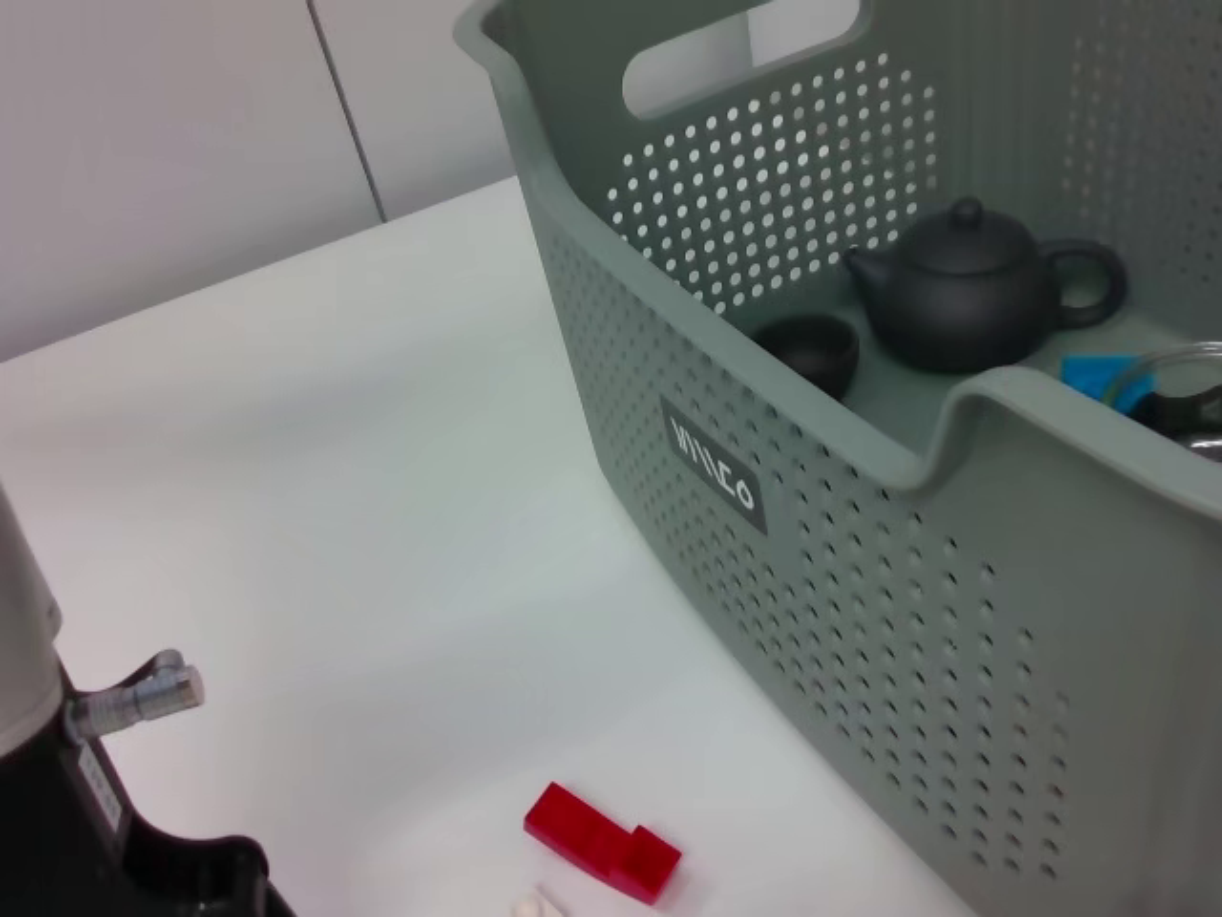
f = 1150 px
<question>the dark teapot, width
Give it in m. Answer in a sentence.</question>
<answer>The dark teapot is approximately 0.093 m in width.</answer>
<question>What's the minimum gripper opening that fits around the red block (m)? Answer in a sentence.</question>
<answer>From the image, the width of the red block is estimated at 0.017 m.</answer>
<question>Please compute the straight-line distance between the dark teapot near (x=974, y=285) and the storage bin near (x=802, y=574). Give it in m. Answer in a sentence.</question>
<answer>The estimated distance from the storage bin to the dark teapot is 0.225 m.</answer>
<question>how long the red block is (m)? Answer in a sentence.</question>
<answer>Along its longest axis, the red block measures 0.050 m.</answer>
<question>Is the storage bin or the dark teapot the nearer one? Answer in a sentence.</question>
<answer>Between the storage bin and the dark teapot, the one closer to the camera is the storage bin.</answer>
